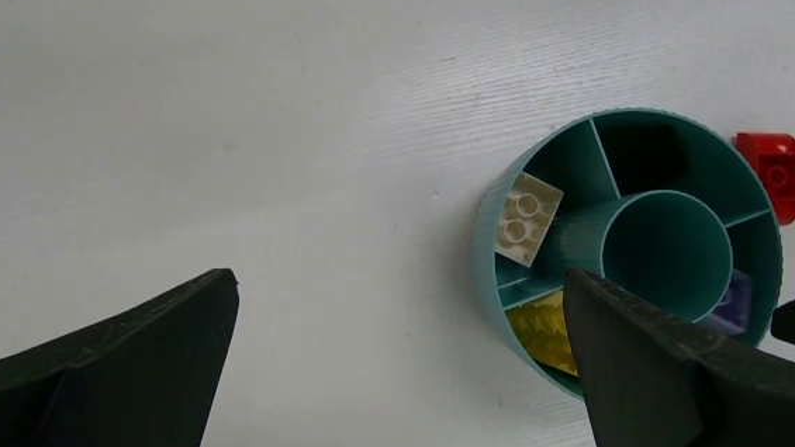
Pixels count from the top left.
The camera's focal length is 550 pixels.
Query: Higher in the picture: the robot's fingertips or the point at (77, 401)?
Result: The robot's fingertips.
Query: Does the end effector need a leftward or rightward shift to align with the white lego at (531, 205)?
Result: Right.
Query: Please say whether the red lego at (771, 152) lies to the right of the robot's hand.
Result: Yep.
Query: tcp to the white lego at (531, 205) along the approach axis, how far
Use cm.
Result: 12.1 centimetres.
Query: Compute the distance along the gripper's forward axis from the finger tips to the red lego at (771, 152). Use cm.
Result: 17.2 centimetres.
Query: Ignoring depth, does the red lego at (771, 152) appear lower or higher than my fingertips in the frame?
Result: Higher.
